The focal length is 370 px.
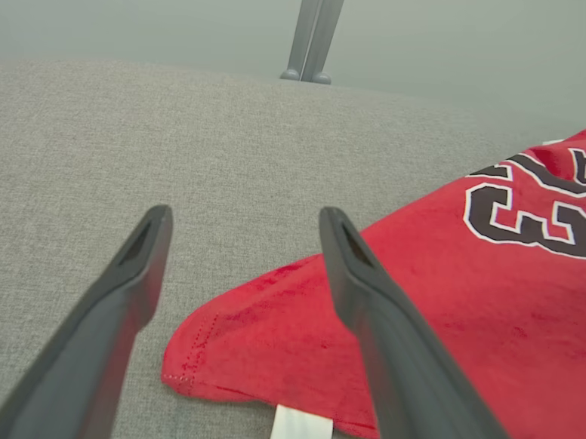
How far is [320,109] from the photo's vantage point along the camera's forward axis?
38.4 cm

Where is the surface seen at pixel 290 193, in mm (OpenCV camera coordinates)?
(-2, -20, 279)

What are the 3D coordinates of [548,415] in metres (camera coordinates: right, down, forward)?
(0.125, 0.096, 0.201)

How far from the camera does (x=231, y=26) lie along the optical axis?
664mm

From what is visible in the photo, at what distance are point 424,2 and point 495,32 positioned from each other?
16.9 centimetres

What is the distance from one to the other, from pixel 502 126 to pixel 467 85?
45.2cm

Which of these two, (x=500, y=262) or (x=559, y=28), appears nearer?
(x=500, y=262)

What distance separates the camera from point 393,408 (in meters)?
0.068

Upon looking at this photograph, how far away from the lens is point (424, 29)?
28.66 inches

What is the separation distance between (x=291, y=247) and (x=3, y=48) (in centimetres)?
73.9

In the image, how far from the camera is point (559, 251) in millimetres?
242

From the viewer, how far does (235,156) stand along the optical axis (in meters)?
0.295

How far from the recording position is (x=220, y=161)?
11.25 inches

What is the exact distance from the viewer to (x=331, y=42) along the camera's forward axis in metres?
0.721

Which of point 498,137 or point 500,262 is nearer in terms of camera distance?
point 500,262

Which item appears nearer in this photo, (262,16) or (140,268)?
(140,268)

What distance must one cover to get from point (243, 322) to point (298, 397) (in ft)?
0.139

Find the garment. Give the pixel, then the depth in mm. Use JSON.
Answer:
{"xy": [507, 332], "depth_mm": 217}
